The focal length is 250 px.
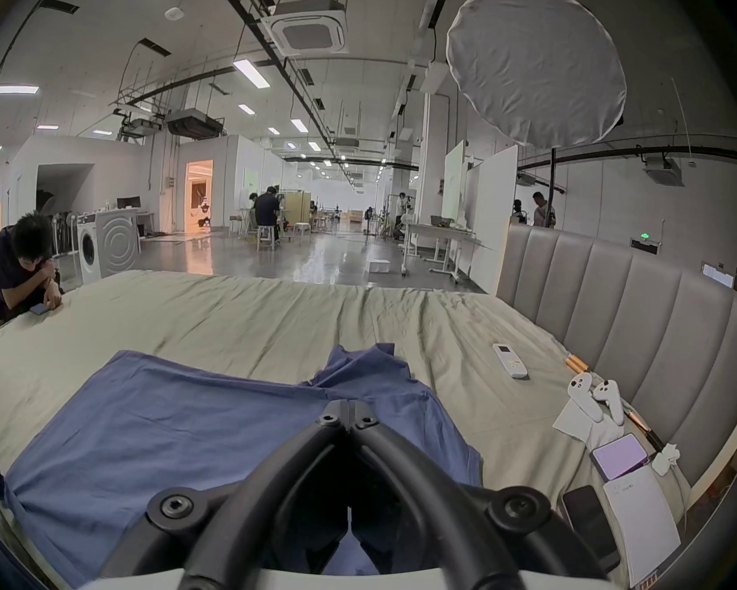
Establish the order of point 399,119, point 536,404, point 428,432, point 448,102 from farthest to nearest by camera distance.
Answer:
point 399,119
point 448,102
point 536,404
point 428,432

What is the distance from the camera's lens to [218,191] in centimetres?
590.0

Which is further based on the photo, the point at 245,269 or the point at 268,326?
the point at 245,269

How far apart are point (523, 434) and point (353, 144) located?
8285mm

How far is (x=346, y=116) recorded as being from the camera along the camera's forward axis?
21.603ft

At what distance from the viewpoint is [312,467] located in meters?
0.065

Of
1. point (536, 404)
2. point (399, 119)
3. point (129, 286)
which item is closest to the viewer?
point (536, 404)

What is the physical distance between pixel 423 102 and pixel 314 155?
3.617m

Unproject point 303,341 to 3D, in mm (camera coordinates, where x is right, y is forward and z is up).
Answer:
(-151, 561, -109)

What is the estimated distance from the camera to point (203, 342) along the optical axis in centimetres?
48.0

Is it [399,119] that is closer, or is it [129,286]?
[129,286]

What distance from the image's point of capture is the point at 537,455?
0.285 metres

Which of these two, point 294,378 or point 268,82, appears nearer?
point 294,378

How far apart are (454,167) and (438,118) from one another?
2.488 metres

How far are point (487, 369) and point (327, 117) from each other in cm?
860.5

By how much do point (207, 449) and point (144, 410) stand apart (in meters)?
0.142

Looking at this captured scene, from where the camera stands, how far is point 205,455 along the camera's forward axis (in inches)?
9.26

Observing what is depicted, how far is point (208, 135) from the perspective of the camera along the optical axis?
5.197 metres

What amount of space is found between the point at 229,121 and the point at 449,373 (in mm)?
8432

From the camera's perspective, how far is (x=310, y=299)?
32.69 inches

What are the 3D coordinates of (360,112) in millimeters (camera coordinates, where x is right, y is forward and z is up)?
(-160, 6401, 5649)

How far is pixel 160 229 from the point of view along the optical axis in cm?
526.7

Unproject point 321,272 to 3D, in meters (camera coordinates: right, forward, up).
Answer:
(-0.616, 3.231, 0.293)
